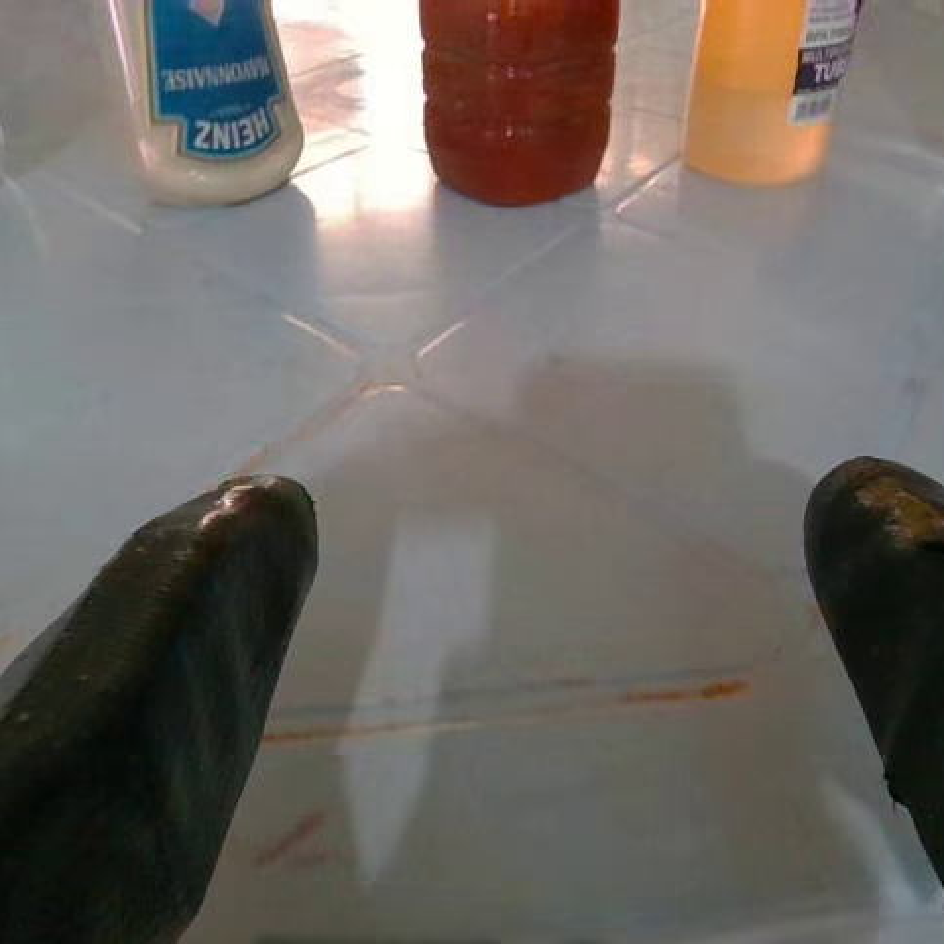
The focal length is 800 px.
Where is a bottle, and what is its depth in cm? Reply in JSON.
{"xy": [516, 69], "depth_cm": 23.1}
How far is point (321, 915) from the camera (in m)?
0.098
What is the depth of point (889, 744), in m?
0.081
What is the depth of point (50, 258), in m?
0.235
